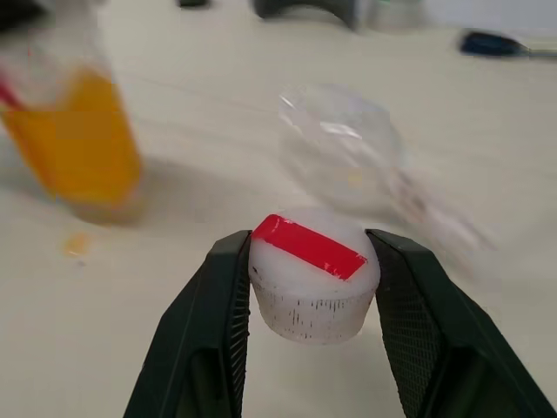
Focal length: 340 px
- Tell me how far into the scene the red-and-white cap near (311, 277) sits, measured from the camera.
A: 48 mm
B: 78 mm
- B
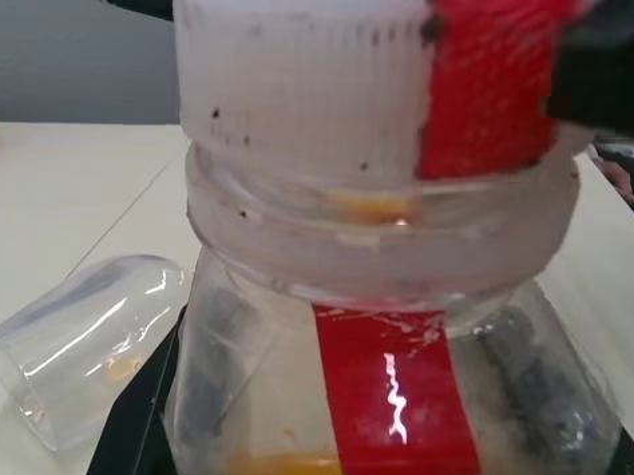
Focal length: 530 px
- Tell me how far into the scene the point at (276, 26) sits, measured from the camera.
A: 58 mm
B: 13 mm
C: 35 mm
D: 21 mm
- A
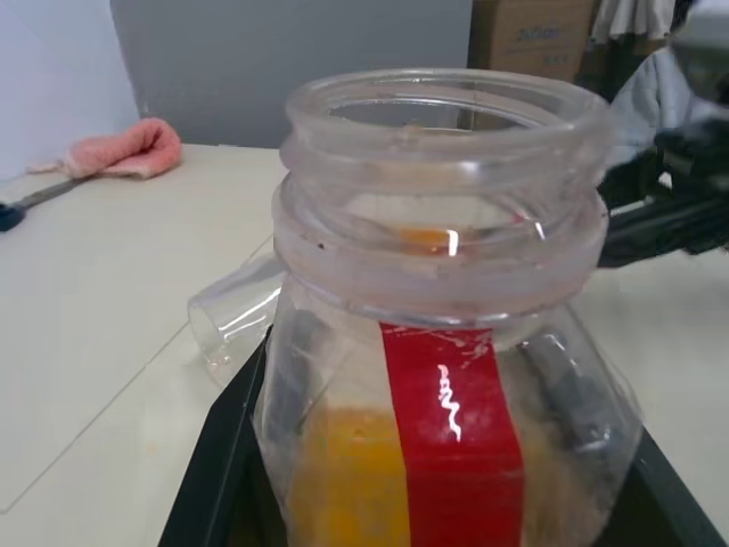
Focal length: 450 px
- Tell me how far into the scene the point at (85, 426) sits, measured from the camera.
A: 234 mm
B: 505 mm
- A
